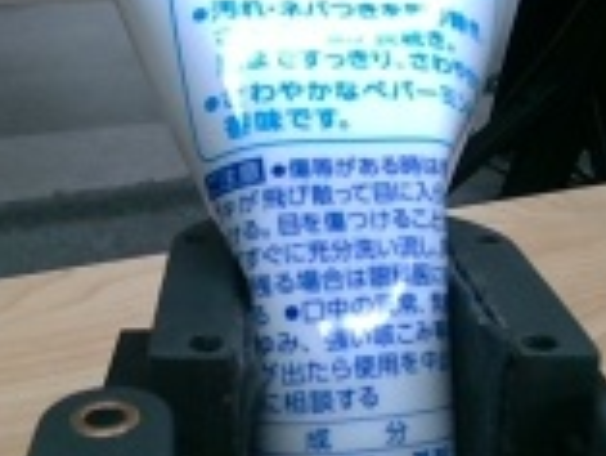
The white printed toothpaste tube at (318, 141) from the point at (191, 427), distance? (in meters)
0.032 meters
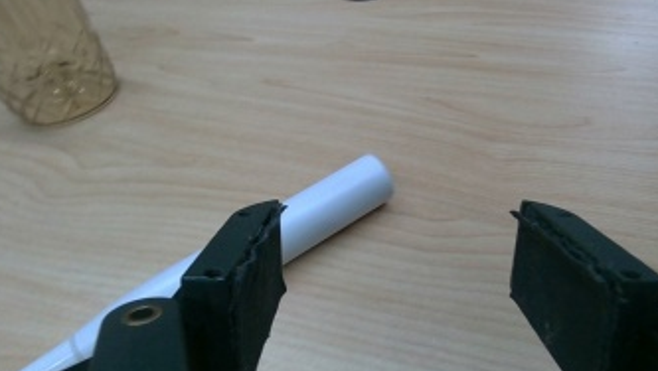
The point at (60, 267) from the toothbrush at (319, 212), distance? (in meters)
0.133 meters
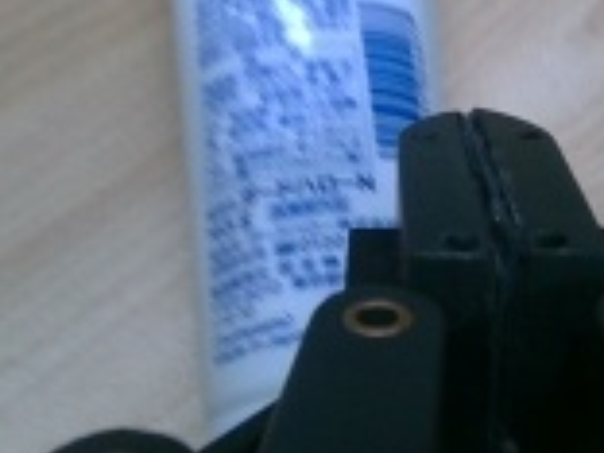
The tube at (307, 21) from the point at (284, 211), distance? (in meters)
0.035 meters
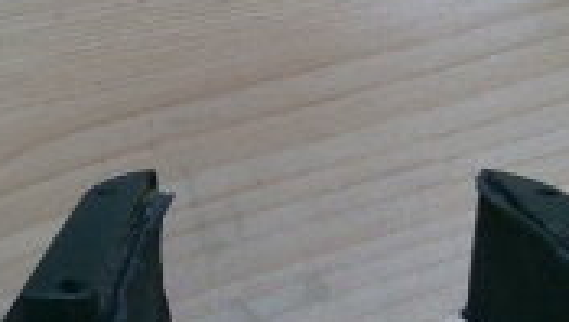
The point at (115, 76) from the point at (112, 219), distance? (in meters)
0.109 meters
